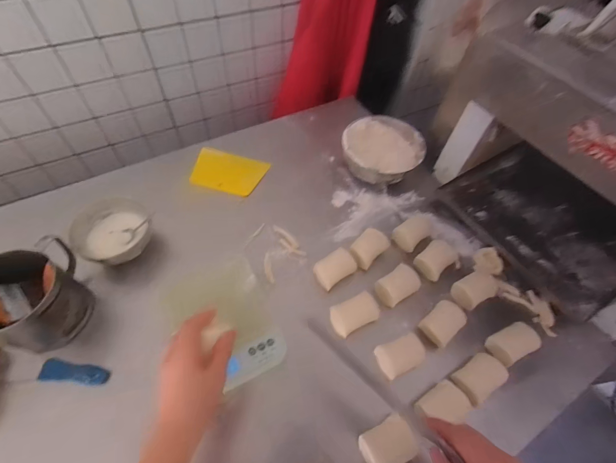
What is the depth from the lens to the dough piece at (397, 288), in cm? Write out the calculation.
Edge pixels: (378, 299), (416, 272)
Actual size across the line of sight ≈ 8.3 cm
Apparent size = sqrt((416 - 378)^2 + (299 - 272)^2) = 47 px
Focal length ≈ 320 px
Depth = focal length * actual size / apparent size = 320 * 8.3 / 47 = 56.5 cm
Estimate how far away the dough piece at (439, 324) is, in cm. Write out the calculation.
Edge pixels: (458, 306), (428, 338)
Actual size across the line of sight ≈ 7.4 cm
Apparent size = sqrt((458 - 428)^2 + (338 - 306)^2) = 44 px
Depth = focal length * actual size / apparent size = 320 * 7.4 / 44 = 53.8 cm
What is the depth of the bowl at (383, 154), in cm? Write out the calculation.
Edge pixels: (342, 149), (426, 149)
Actual size across the line of sight ≈ 19.3 cm
Apparent size = 426 - 342 = 84 px
Depth = focal length * actual size / apparent size = 320 * 19.3 / 84 = 73.5 cm
